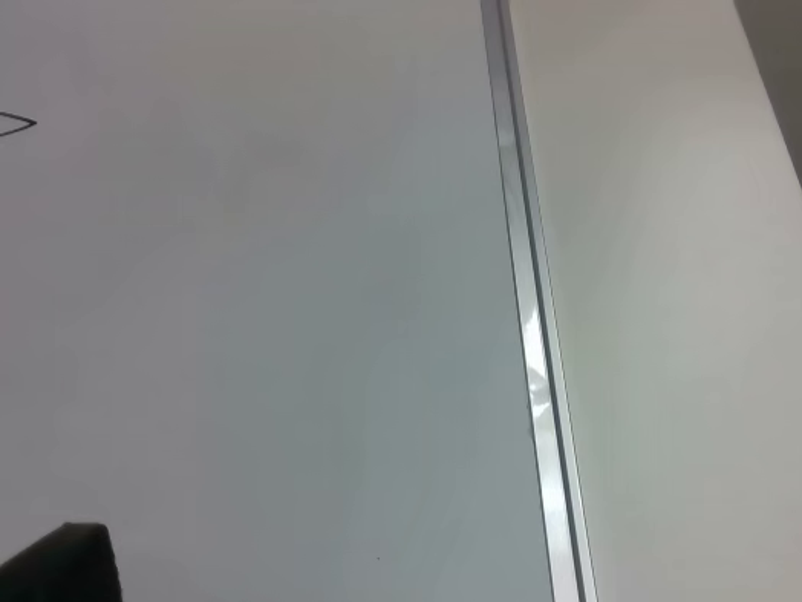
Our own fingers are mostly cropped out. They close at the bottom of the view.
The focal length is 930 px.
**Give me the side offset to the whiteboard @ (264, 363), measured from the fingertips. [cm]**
Left by 10.1 centimetres.

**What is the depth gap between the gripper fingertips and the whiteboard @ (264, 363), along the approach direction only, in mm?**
Roughly 311 millimetres.

